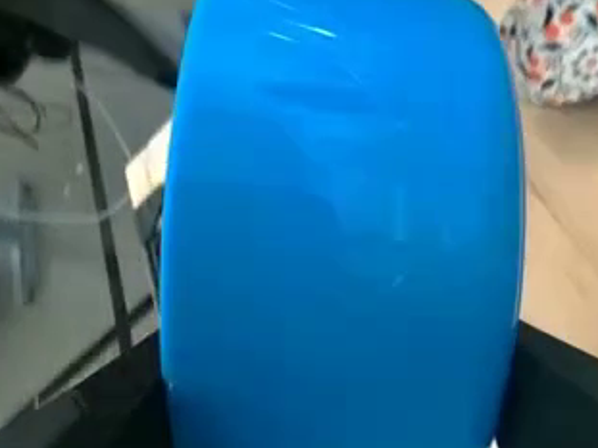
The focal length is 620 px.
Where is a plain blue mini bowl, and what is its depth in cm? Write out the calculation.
Pixel: (343, 248)
Edge pixels: (165, 236), (520, 253)
Apparent span = √((520 − 165)² + (253 − 236)²) = 355 px
True span ≈ 4.6 cm
Distance = focal length × true span ÷ apparent span = 620 × 4.6 ÷ 355 = 8.0 cm
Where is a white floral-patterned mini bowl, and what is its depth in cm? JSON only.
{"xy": [581, 27], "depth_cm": 49.0}
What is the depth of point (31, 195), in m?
3.323
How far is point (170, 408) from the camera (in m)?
0.079
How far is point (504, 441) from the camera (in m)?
0.095
